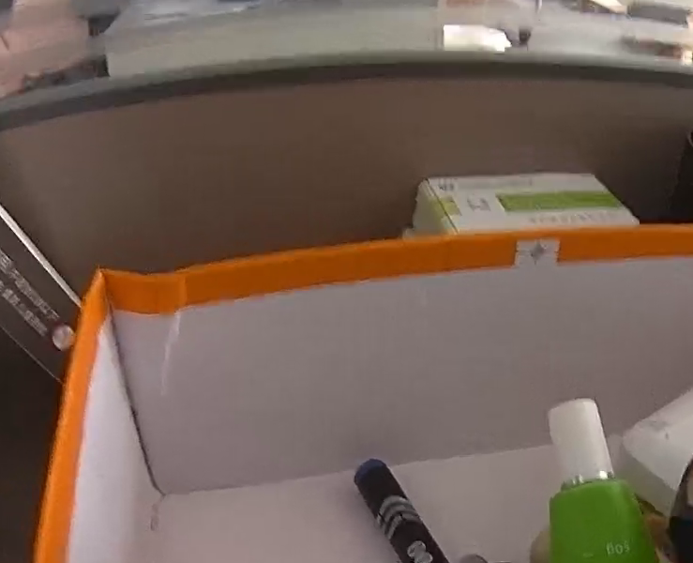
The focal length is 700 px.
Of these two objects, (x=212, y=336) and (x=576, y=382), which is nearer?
(x=212, y=336)

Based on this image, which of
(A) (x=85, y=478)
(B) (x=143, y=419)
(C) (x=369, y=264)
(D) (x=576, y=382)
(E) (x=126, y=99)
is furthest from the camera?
(E) (x=126, y=99)

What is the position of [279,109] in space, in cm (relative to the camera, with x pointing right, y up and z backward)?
(-3.1, 7.8, -31.0)

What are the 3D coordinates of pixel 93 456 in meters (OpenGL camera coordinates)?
(-0.069, -0.044, -0.175)

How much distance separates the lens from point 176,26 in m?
0.289

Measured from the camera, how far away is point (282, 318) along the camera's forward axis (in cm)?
22.2

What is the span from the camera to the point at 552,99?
0.324m

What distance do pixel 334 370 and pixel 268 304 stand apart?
3.6 cm

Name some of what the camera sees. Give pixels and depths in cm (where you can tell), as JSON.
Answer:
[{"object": "black marker", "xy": [403, 531], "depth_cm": 23.1}, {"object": "orange-rimmed white box", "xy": [295, 264], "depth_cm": 21.3}, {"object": "white cap", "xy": [580, 441], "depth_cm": 19.0}, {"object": "green-and-white packet", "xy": [520, 203], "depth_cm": 31.9}, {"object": "white pack", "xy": [689, 428]}]

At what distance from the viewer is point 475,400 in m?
0.255

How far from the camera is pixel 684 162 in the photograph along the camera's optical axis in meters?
0.317

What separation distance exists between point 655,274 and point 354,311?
0.109m

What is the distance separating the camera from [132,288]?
20.8cm

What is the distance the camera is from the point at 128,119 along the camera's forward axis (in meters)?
0.299

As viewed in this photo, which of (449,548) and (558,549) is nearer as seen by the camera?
(558,549)

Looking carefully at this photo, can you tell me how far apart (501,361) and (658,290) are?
0.065 meters

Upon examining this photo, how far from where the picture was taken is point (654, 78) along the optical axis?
12.75 inches
